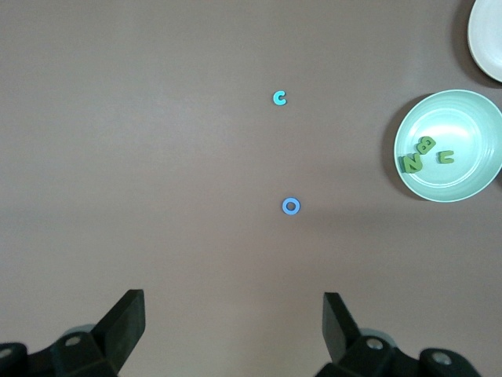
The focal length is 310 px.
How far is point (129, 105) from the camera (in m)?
0.568
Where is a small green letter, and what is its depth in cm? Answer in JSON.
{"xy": [426, 144], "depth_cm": 54.8}
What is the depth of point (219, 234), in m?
0.604
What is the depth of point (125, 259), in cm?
62.0
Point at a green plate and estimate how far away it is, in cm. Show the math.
Pixel: (449, 137)
Edges: (447, 90), (447, 202)
Apparent size = 202 - 90 = 112 px
Physical size ~ 19.7 cm
Depth = focal length * physical size / apparent size = 310 * 19.7 / 112 = 54.5 cm
